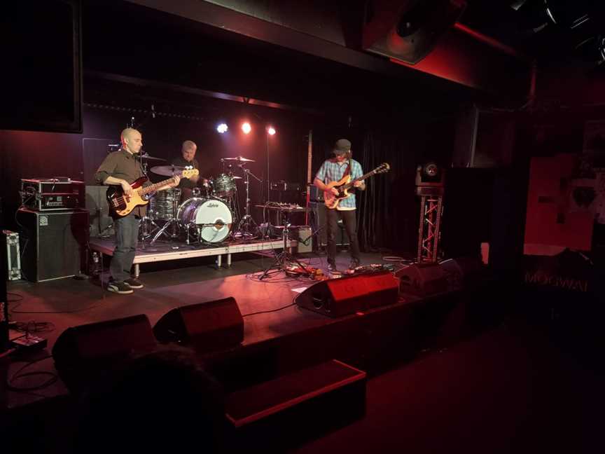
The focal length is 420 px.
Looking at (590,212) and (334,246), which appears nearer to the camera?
(590,212)

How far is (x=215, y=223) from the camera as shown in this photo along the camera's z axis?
7031 mm

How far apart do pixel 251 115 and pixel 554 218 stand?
6.39 m

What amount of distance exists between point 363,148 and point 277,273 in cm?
421

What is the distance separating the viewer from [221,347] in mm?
3010

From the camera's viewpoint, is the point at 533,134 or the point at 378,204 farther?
the point at 378,204

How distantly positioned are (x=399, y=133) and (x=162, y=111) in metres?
4.85

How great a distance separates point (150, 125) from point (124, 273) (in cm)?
427

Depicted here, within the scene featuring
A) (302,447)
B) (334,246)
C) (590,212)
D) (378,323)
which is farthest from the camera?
(334,246)

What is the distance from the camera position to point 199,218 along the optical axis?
682 centimetres

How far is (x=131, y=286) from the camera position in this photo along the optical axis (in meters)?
5.33

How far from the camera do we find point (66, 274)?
596cm

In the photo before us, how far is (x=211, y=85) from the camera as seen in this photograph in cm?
646

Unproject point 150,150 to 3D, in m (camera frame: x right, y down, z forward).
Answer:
(-3.09, -1.56, 8.53)

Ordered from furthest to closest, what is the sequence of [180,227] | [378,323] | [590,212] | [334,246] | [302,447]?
[180,227] > [334,246] > [590,212] > [378,323] > [302,447]

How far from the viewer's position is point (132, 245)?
5223mm

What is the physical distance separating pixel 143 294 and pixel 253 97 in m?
3.66

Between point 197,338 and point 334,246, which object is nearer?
point 197,338

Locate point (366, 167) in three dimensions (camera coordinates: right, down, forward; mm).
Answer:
(1403, -1295, 9203)

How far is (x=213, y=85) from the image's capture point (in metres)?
6.47

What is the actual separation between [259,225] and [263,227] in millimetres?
1746

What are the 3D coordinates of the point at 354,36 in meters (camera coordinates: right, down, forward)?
(0.55, -2.00, 4.41)

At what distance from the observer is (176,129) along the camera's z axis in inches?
347
